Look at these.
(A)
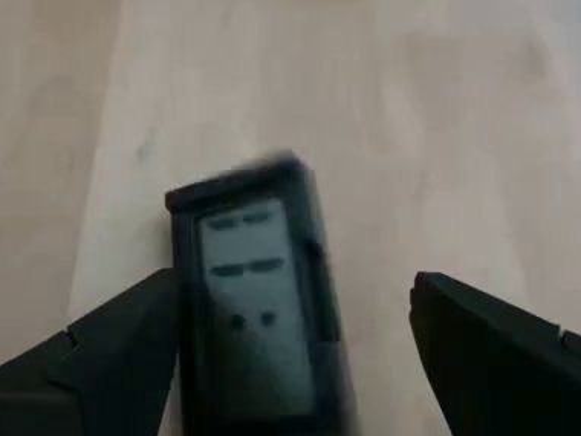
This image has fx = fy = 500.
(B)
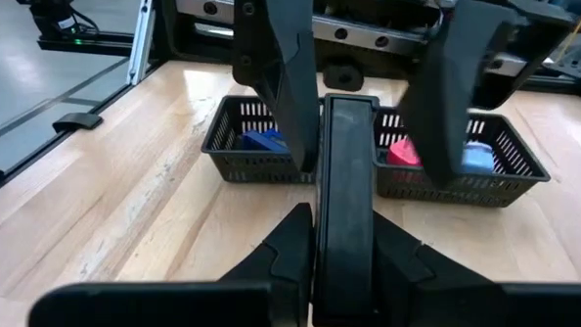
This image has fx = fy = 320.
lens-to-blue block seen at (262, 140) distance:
345mm
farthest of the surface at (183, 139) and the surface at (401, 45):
The surface at (183, 139)
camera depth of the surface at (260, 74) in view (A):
162mm
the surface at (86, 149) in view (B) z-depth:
384mm
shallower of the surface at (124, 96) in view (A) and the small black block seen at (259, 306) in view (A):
The small black block seen at (259, 306) in view (A)
